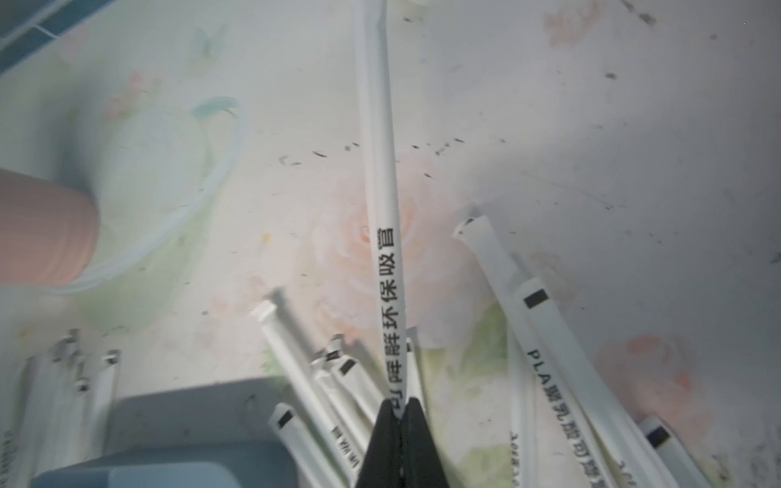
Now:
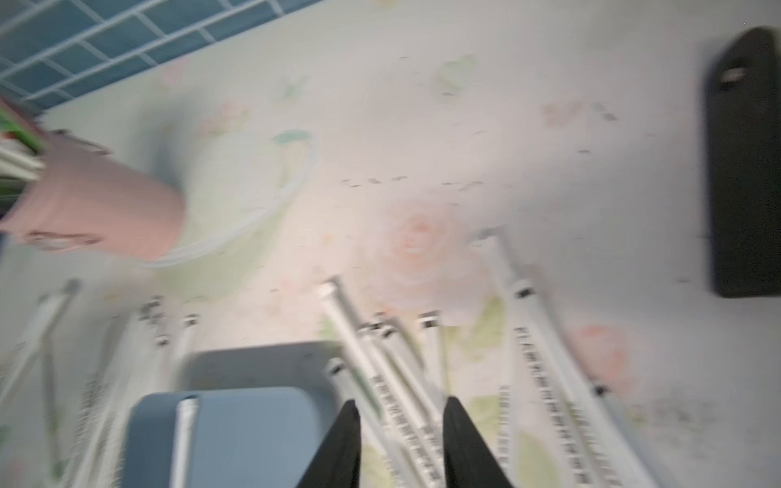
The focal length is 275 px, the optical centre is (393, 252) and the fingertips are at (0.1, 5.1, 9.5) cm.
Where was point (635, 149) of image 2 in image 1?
[685, 64]
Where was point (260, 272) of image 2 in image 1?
[187, 290]
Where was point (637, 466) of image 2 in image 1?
out of view
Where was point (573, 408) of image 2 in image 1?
[620, 472]
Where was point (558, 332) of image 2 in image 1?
[588, 354]
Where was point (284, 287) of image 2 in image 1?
[217, 308]
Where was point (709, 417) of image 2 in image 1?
out of view
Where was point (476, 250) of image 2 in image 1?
[461, 239]
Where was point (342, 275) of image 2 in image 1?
[286, 286]
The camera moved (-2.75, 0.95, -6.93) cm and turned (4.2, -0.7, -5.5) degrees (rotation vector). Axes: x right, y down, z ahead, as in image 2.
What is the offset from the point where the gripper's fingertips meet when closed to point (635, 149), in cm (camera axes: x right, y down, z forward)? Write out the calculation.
Same point in image 1: (685, 64)
Lens distortion: small
Without the rotation = (685, 64) rotated by (-4.2, 0.7, 5.5) degrees = (695, 118)
Disparity in x = 695 - 635 = 60 px
Pixels from centre = 695 - 393 = 302 px
Depth = (focal length × move right - pixels from centre × move ahead) / disparity = (275 × (-2.75) - 302 × (-6.93)) / 60 = (-756.25 - (-2092.86)) / 60 = 1336.61 / 60 = 22.3 cm
Right of the camera ≈ 19.7 cm
Down from the camera ≈ -7.9 cm
Offset = (right, down, depth) - fingertips = (19.7, -7.9, 22.3) - (0.1, 5.1, 9.5) = (19.6, -13.0, 12.8) cm
Would closing now pinch that exact spot? no
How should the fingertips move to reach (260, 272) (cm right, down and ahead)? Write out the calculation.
Same point in image 1: (187, 290)
Lens distortion: small
Without the rotation = (187, 290) rotated by (-4.2, 0.7, 5.5) degrees = (186, 290)
Disparity in x = 186 - 260 = -74 px
Pixels from centre = 186 - 393 = -207 px
Depth = (focal length × move right - pixels from centre × move ahead) / disparity = (275 × (-2.75) - (-207) × (-6.93)) / (-74) = (-756.25 - 1434.51) / (-74) = -2190.76 / (-74) = 29.6 cm
Right of the camera ≈ -14.4 cm
Down from the camera ≈ 2.0 cm
Offset = (right, down, depth) - fingertips = (-14.4, 2.0, 29.6) - (0.1, 5.1, 9.5) = (-14.5, -3.1, 20.1) cm
Would closing now pinch that exact spot? no
